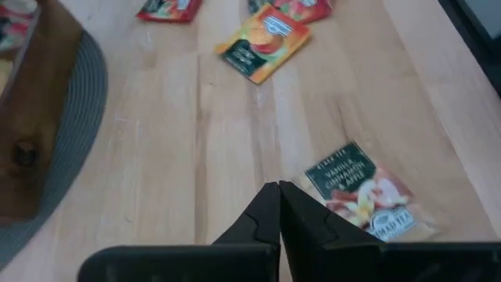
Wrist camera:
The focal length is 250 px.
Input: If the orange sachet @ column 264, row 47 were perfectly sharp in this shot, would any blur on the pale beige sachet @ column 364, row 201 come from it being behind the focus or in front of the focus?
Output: in front of the focus
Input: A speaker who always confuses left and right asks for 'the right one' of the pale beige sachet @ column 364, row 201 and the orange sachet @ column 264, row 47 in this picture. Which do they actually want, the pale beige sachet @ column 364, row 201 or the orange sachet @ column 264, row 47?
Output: the orange sachet
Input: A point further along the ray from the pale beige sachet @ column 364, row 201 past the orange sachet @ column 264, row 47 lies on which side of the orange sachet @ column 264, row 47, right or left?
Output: left
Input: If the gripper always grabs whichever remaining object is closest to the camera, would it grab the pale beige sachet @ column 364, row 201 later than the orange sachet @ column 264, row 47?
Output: no
